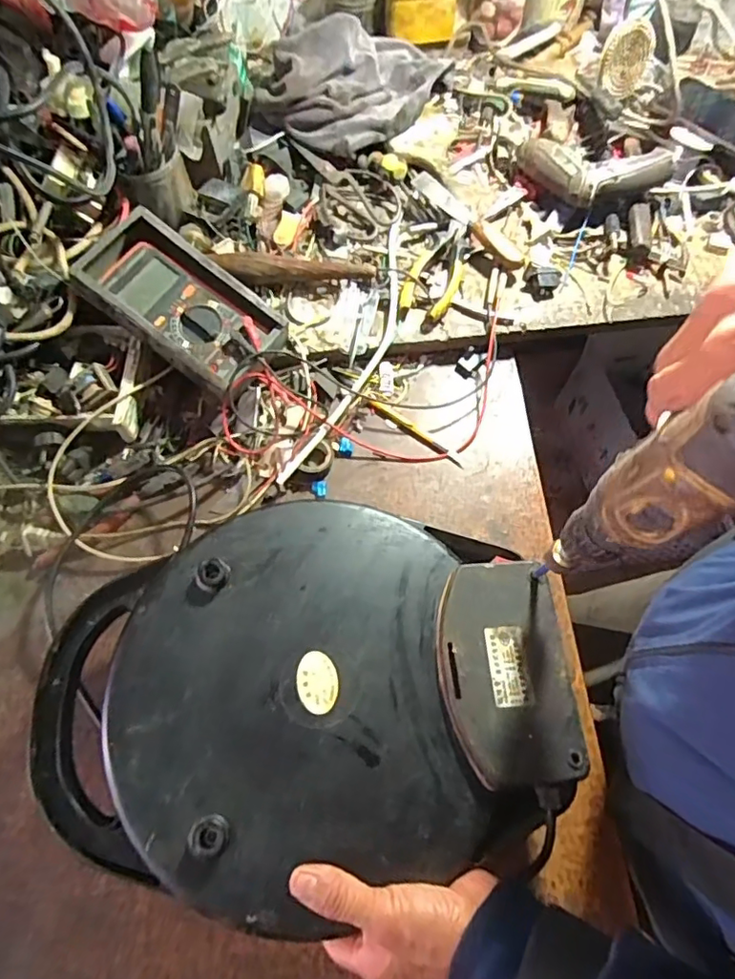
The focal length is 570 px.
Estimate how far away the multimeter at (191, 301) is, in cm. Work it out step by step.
Opposite edges: (109, 228), (267, 352)
Physical size ≈ 21.1 cm
Size in the image = sqrt((267 - 109)^2 + (352 - 228)^2) = 201 px
Depth = focal length * physical size / size in the image = 570 * 21.1 / 201 = 59.8 cm
